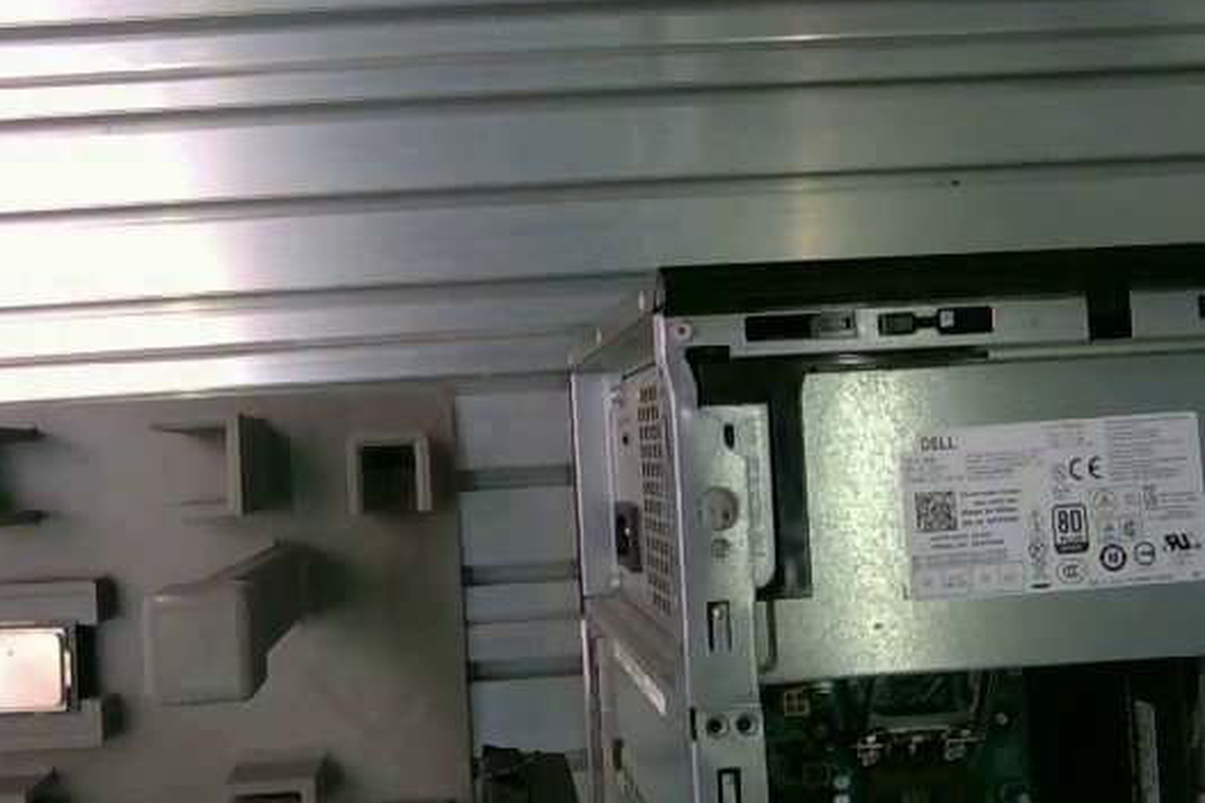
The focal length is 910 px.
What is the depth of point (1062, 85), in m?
0.39
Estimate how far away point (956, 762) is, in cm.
36.1
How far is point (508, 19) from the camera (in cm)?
38.7
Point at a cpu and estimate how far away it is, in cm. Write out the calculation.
Position in the image: (30, 666)
Edge pixels: (28, 627), (28, 712)
Size in pixels = 712 - 627 = 85 px
Physical size: about 3.3 cm
Distance = focal length * physical size / size in pixels = 910 * 3.3 / 85 = 35.3 cm
